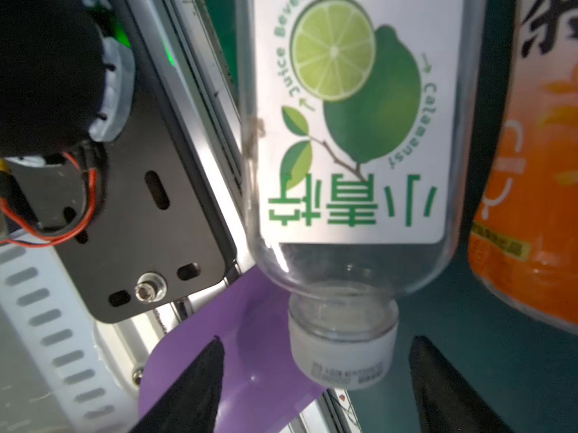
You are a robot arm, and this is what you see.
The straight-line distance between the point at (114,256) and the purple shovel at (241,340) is 67 mm.
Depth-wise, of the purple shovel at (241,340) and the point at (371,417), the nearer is the purple shovel at (241,340).
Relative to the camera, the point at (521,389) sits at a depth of 130 mm.
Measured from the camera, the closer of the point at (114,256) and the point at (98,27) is the point at (98,27).
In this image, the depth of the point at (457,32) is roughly 62 mm.
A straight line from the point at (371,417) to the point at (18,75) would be 193 mm long.
